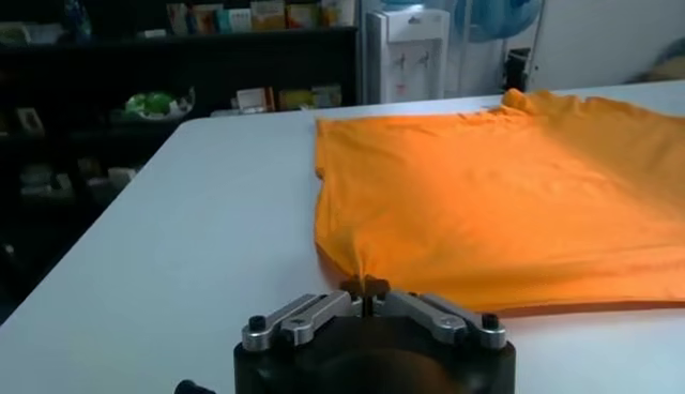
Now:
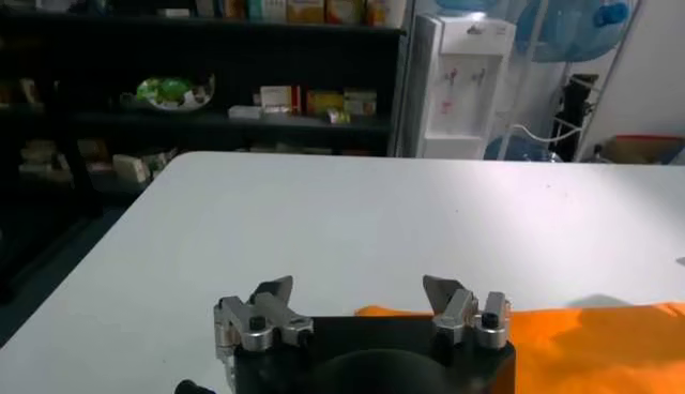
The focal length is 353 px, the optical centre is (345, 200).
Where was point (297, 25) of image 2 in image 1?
[262, 32]
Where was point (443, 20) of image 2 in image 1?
[387, 14]
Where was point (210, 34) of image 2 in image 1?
[185, 50]
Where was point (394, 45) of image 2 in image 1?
[351, 41]
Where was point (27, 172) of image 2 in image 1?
[29, 194]
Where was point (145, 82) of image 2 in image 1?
[132, 98]
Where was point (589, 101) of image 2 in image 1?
[526, 72]
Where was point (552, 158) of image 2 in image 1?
hidden
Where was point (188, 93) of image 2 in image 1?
[173, 103]
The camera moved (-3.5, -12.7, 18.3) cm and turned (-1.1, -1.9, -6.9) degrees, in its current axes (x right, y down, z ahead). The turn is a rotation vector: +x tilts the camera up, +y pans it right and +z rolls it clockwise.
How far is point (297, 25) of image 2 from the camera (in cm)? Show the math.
In image 1: (262, 32)
Lens distortion: small
Without the rotation = (262, 32) rotated by (1.1, 1.9, 6.9) degrees = (295, 17)
Shift in y = 17 - 25 = -8 px, too small to triangulate
Depth ~ 132.2 cm
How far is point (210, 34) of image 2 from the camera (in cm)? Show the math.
In image 1: (185, 50)
Lens distortion: small
Without the rotation = (185, 50) rotated by (1.1, 1.9, 6.9) degrees = (217, 27)
Shift in x = 217 - 210 = 7 px, too small to triangulate
Depth ~ 152.6 cm
